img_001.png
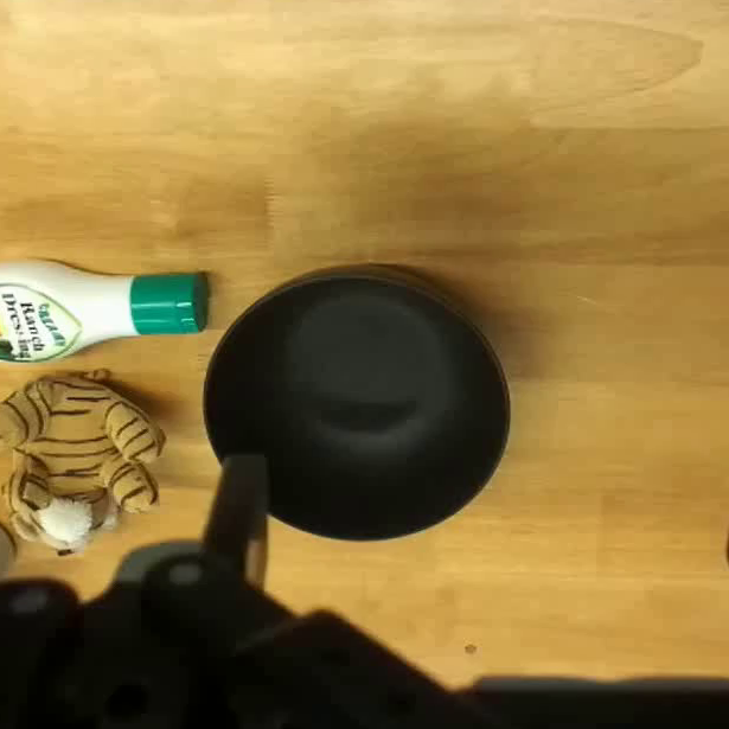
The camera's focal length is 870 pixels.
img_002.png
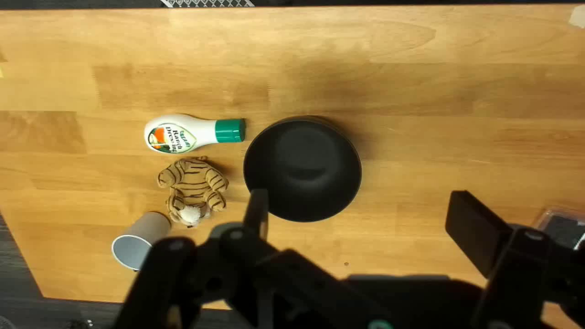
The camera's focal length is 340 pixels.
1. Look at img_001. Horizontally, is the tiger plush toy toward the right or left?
left
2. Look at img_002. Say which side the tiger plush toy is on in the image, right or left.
left
